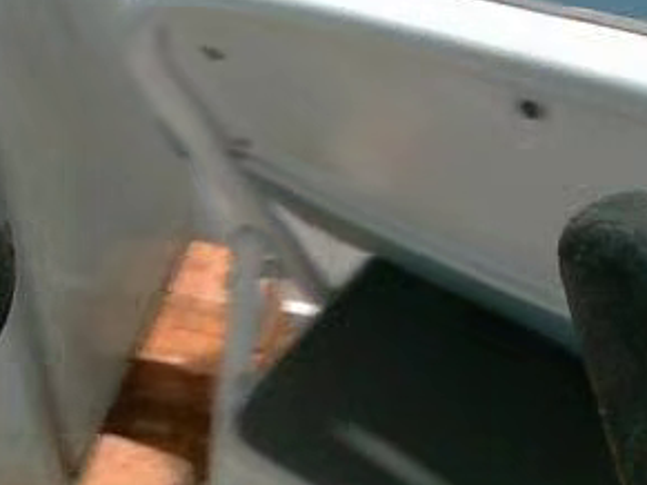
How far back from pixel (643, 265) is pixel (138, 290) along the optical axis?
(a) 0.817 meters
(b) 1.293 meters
a
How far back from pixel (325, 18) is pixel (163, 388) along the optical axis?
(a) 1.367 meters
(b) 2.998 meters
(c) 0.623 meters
c
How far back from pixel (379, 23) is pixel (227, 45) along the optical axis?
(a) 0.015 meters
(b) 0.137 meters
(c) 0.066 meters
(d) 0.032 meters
c
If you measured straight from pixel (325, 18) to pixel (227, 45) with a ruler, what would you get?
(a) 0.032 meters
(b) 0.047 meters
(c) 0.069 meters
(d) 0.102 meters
c
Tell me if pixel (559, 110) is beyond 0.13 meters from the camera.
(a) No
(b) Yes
b
